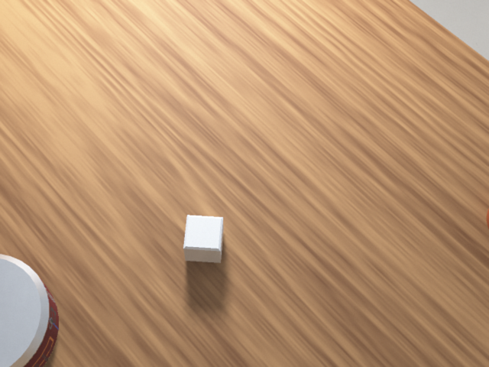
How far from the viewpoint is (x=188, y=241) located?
443mm

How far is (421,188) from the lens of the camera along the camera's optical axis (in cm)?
49.1

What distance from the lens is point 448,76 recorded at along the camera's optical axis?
0.538m

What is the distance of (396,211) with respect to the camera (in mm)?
483

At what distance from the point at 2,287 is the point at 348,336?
221mm

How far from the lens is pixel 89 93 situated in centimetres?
52.4

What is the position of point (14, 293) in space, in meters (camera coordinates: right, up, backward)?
(-0.141, -0.068, -0.413)

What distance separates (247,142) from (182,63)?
0.090m

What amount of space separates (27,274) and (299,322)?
0.577 feet

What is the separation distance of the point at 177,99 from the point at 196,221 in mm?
118

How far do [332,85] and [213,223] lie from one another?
0.528ft

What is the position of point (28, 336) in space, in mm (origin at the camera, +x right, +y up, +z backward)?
(-128, -91, -401)

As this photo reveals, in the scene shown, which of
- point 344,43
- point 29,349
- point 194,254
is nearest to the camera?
point 29,349

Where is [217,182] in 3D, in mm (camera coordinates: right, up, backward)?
(-20, 1, -491)

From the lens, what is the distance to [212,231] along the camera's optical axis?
447 mm

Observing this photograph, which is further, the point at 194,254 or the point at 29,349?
the point at 194,254

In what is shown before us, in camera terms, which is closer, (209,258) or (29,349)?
(29,349)

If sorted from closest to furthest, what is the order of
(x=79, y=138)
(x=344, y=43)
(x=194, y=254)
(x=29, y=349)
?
(x=29, y=349), (x=194, y=254), (x=79, y=138), (x=344, y=43)

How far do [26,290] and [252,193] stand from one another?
0.168 metres

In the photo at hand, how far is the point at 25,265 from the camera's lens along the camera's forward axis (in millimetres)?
425

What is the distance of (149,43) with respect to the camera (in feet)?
1.797

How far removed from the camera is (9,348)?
0.398 meters
